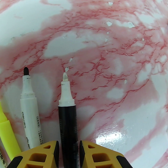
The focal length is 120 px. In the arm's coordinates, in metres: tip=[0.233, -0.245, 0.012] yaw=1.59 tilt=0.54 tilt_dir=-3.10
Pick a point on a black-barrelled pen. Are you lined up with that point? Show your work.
Black-barrelled pen: at (67, 123)
Going straight down, the gripper lands at: (62, 141)
Gap right in the image ≈ 0.004 m
Gap up in the image ≈ 0.019 m
Image right, in the arm's axes = (cos(yaw), sin(yaw)) = (cos(1.59), sin(1.59)) = (-0.019, 1.000)
Image up, in the arm's axes = (-sin(yaw), cos(yaw)) = (-1.000, -0.019)
Move = gap right × image right + gap up × image up = 0.004 × (-0.019, 1.000) + 0.019 × (-1.000, -0.019) = (-0.019, 0.004) m
Target = tip + move = (0.233, -0.245) + (-0.019, 0.004) = (0.214, -0.241) m
Distance to move = √((-0.019)² + 0.004²) = 0.019 m
Lined up (within 0.02 m)? 0.019 < 0.02, so yes
